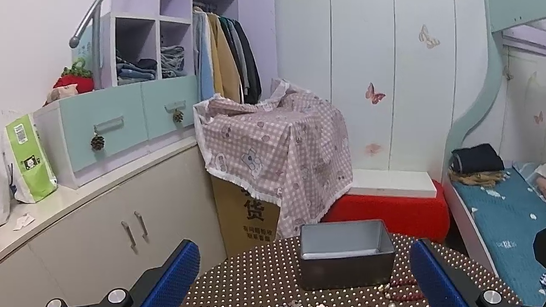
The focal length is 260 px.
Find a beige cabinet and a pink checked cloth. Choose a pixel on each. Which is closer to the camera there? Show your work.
Beige cabinet: pixel (93, 224), depth ~ 59.4 cm
Pink checked cloth: pixel (280, 147), depth ~ 100.0 cm
Depths: 59.4 < 100.0
Answer: beige cabinet
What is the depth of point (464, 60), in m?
1.344
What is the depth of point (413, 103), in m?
1.540
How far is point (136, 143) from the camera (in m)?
0.878
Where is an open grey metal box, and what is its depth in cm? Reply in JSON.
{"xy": [346, 258], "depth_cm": 36.2}
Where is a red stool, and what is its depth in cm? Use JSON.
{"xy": [390, 211], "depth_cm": 143.8}
